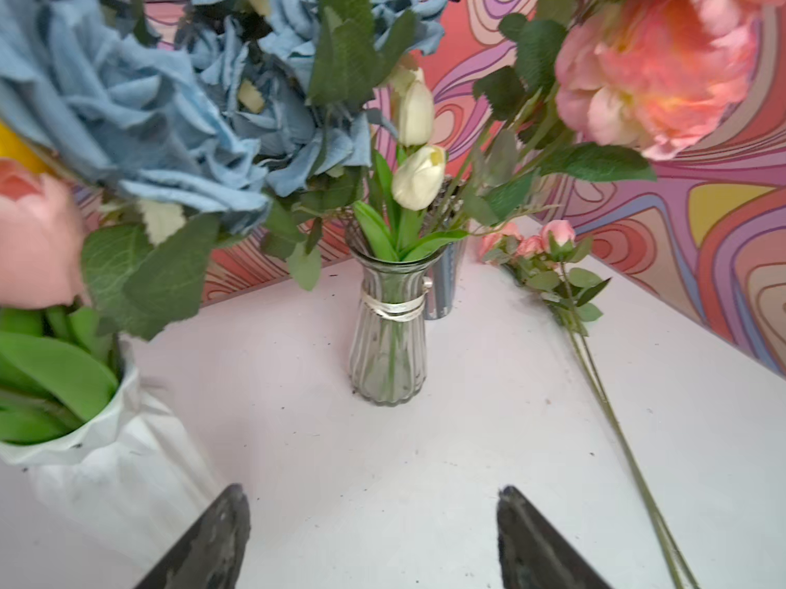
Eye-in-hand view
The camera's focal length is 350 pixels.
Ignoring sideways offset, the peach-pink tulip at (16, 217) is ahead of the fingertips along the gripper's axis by 3.8 centimeters.
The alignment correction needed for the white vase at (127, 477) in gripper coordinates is 12.3 centimeters to the left and 6.6 centimeters down.
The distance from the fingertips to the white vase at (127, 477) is 15.2 centimeters.
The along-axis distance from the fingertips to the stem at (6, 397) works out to 4.9 centimeters.
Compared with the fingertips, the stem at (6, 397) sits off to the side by 14.8 centimeters to the left.
